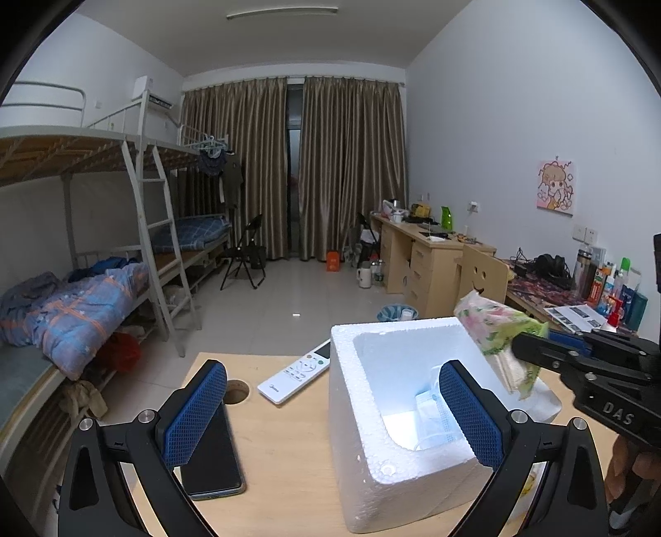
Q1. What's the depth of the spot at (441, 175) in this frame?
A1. It's about 2.33 m away.

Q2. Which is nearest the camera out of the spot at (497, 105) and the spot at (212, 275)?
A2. Should be the spot at (497, 105).

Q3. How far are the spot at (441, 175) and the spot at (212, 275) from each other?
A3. I get 2.94 m.

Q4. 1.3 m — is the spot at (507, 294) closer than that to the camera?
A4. yes

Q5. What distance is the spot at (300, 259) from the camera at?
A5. It's roughly 3.68 m from the lens.

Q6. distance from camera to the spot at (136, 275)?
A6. That's 1.14 m.

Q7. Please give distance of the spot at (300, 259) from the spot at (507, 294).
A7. Straight line: 3.11 m.

